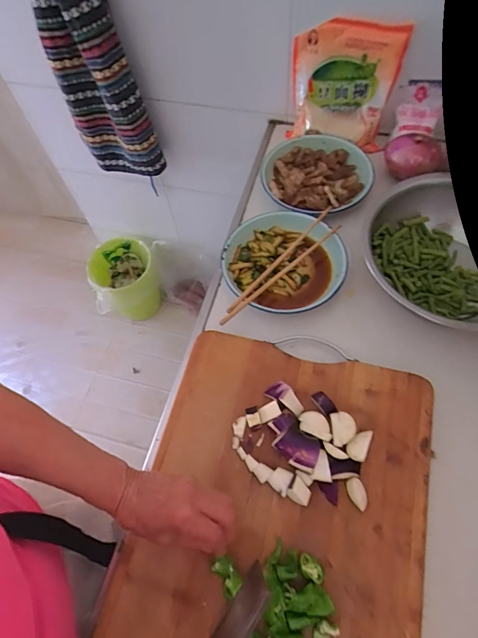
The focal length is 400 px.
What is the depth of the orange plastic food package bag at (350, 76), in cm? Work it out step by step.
Edges: (365, 20), (365, 151)
Physical span ≈ 22.4 cm
Span in pixels = 151 − 20 = 131 px
Depth = focal length × physical span / span in pixels = 400 × 22.4 / 131 = 68.4 cm
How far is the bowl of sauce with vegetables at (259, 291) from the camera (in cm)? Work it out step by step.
Edges: (328, 212), (220, 321)
Physical span ≈ 24.4 cm
Span in pixels = √((328 − 220)² + (321 − 212)²) = 153 px
Depth = focal length × physical span / span in pixels = 400 × 24.4 / 153 = 63.8 cm
